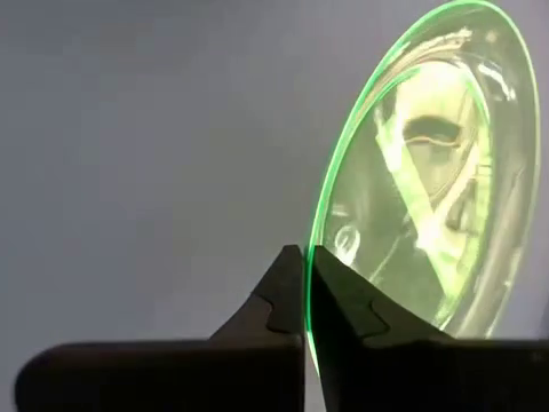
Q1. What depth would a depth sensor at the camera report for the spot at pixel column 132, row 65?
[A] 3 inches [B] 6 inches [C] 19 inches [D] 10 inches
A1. B

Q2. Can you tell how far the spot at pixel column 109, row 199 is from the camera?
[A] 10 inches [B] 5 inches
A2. B

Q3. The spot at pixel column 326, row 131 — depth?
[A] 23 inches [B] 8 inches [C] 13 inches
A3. B

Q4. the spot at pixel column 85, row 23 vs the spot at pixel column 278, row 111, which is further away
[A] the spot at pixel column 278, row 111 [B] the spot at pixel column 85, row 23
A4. A

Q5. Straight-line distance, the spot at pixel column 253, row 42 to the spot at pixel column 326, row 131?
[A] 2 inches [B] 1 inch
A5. A

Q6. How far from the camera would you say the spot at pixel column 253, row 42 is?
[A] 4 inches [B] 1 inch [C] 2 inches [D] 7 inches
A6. D

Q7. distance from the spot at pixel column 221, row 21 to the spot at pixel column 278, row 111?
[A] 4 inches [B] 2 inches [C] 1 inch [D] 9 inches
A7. B

